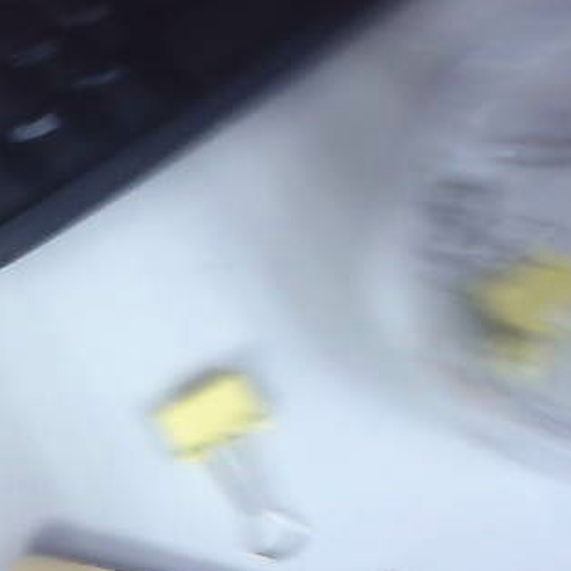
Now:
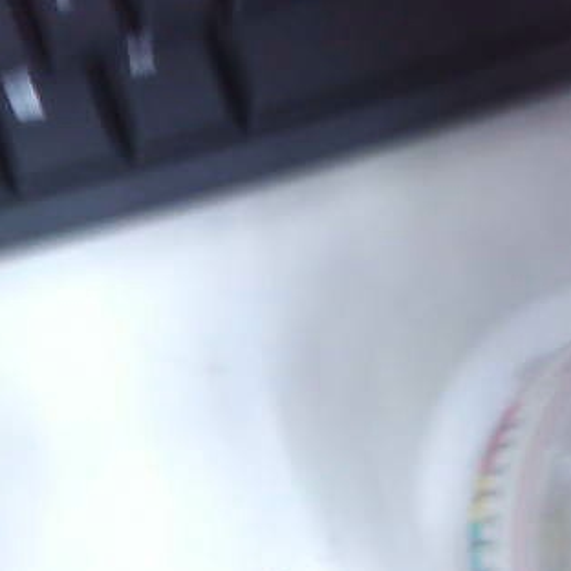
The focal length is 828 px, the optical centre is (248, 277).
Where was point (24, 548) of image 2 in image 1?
[129, 420]
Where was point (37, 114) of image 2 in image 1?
[49, 127]
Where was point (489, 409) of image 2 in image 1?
[419, 238]
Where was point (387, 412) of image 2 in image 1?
[349, 263]
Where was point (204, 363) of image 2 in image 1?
[214, 267]
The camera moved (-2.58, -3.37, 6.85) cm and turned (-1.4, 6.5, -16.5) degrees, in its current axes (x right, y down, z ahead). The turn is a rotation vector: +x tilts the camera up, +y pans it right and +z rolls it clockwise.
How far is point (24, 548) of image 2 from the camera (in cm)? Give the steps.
Same point in image 1: (129, 420)
Lens distortion: small
Corrected for the turn = (129, 420) rotated by (1.4, -6.5, 16.5) degrees = (-1, 349)
Disparity in y = 349 - 548 = -199 px
Pixels from centre = 349 - 277 = 72 px
Depth = (focal length * move down - pixels from centre * move ahead) / disparity = (828 * (-3.37) - 72 * 6.85) / (-199) = (-2790.36 - 493.2) / (-199) = -3283.56 / (-199) = 16.5 cm
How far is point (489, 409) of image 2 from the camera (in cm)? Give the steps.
Same point in image 1: (419, 238)
Lens distortion: small
Corrected for the turn = (419, 238) rotated by (1.4, -6.5, 16.5) degrees = (331, 255)
Disparity in x = 331 - 489 = -158 px
Pixels from centre = 331 - 248 = 83 px
Depth = (focal length * move right - pixels from centre * move ahead) / disparity = (828 * (-2.58) - 83 * 6.85) / (-158) = (-2136.24 - 568.55) / (-158) = -2704.79 / (-158) = 17.1 cm
